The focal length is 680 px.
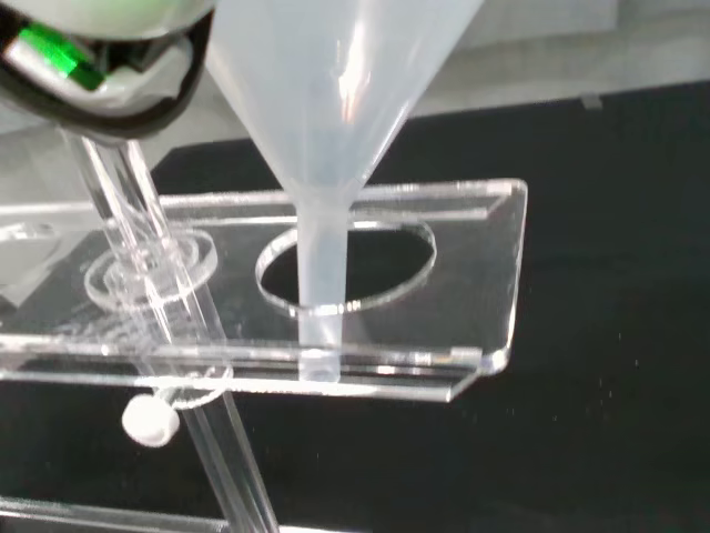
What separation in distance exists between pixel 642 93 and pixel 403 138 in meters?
0.263

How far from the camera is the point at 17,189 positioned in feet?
2.888

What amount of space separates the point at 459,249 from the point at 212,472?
121mm

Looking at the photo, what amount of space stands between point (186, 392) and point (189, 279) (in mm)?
38

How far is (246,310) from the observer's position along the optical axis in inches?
6.54

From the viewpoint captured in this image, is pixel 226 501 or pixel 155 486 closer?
pixel 226 501

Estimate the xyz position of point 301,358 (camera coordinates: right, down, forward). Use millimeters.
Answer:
(-13, 20, 151)

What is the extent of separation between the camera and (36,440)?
1.384 ft

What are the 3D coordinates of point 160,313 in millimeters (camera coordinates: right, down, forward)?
(-50, 12, 172)

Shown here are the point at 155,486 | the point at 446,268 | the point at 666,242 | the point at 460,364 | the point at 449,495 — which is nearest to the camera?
the point at 460,364

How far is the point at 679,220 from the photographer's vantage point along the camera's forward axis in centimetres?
51.5

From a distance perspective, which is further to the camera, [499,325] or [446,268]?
[446,268]

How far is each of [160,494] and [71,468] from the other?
6.6cm

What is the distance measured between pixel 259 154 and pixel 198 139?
0.203 metres

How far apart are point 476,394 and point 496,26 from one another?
1.998ft

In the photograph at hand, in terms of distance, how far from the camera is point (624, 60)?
2.846 feet

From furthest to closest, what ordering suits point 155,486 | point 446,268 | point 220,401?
point 155,486, point 220,401, point 446,268

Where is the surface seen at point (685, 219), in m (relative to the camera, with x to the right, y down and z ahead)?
(0.245, -0.036, 0.514)

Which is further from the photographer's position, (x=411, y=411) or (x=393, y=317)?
(x=411, y=411)

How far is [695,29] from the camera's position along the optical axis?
841mm

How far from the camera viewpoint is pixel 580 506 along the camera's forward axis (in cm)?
31.9

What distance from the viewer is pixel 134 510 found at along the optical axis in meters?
0.361

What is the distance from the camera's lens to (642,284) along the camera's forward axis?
454 mm
